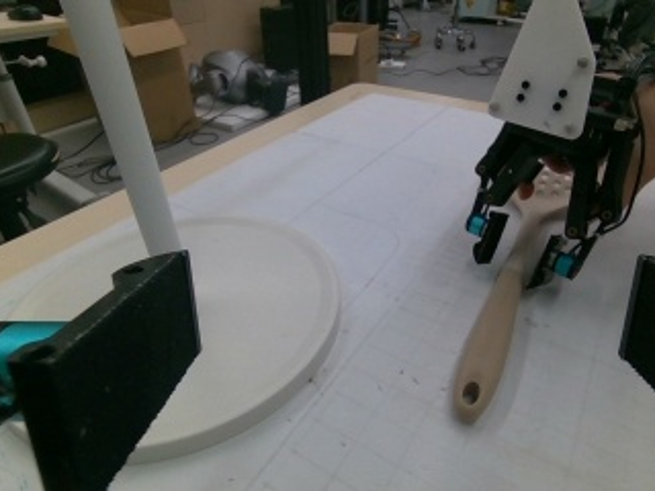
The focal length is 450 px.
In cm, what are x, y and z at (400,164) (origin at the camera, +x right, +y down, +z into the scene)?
(8.1, -8.9, 48.4)

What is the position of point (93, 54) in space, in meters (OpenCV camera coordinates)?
(-0.101, -0.083, 0.201)

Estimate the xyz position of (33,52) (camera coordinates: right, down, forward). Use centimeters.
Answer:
(-117.6, -77.9, 188.1)

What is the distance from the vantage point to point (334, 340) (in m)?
0.278

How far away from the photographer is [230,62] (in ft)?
8.648

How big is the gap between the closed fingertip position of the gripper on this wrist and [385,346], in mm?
171

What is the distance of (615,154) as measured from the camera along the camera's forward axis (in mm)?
253

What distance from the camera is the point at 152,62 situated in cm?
215.0

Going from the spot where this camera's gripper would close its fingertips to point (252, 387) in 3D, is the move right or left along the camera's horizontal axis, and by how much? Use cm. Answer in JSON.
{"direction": "left", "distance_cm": 5.9}

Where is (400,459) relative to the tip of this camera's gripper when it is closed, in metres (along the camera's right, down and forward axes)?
(0.017, 0.097, 0.102)

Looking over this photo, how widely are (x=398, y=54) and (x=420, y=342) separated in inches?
156.72

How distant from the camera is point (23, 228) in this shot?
3.611 feet

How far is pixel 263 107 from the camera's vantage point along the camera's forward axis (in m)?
2.616

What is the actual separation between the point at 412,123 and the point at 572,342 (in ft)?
1.281

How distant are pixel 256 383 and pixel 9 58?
208.8 cm

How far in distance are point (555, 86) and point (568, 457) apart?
19.4 centimetres

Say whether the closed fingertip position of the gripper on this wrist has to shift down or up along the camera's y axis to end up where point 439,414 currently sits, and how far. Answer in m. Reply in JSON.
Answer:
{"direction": "down", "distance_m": 0.083}

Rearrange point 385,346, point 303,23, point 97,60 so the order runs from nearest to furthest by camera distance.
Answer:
point 97,60
point 385,346
point 303,23

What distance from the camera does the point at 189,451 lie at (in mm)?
223

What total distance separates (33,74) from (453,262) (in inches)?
105.69

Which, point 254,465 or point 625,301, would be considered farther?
point 625,301

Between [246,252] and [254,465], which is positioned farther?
[246,252]

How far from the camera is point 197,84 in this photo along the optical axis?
2.709 m

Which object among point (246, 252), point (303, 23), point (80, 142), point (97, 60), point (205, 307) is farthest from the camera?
point (80, 142)

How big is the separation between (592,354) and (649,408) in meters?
0.041

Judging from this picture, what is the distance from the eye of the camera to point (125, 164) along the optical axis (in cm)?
23.3

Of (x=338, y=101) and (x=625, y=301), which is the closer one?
(x=625, y=301)
